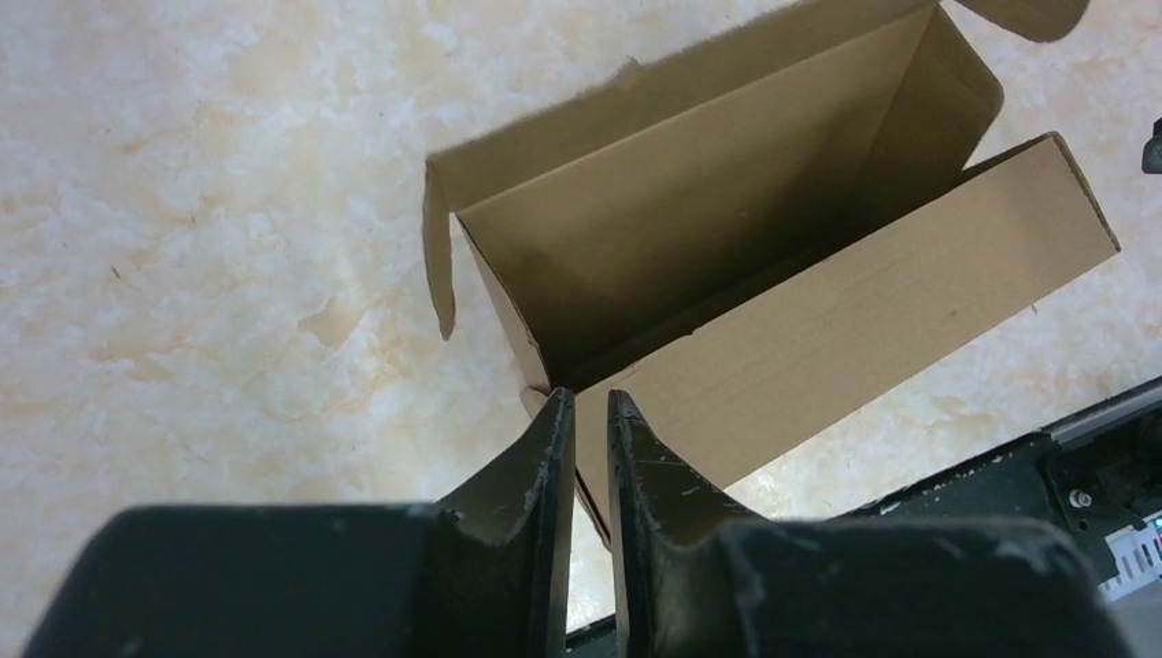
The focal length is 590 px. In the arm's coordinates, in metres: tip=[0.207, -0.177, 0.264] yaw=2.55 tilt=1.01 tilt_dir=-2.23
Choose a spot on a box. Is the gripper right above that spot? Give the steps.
Box: pixel (748, 247)
Spot straight below the gripper: (547, 410)
Offset right in the image ~ 0.126 m
Offset up in the image ~ 0.104 m
Image right, in the arm's axes = (cos(yaw), sin(yaw)) = (cos(2.55), sin(2.55)) = (-0.830, 0.558)
Image up, in the arm's axes = (-sin(yaw), cos(yaw)) = (-0.558, -0.830)
Move = offset right * image right + offset up * image up = 0.126 * (-0.830, 0.558) + 0.104 * (-0.558, -0.830) = (-0.163, -0.016) m
New position = tip + move = (0.207, -0.177) + (-0.163, -0.016) = (0.044, -0.193) m
Distance to move = sqrt((-0.163)**2 + (-0.016)**2) = 0.164 m
Lined up (within 0.02 m)? 0.164 >= 0.02, so no
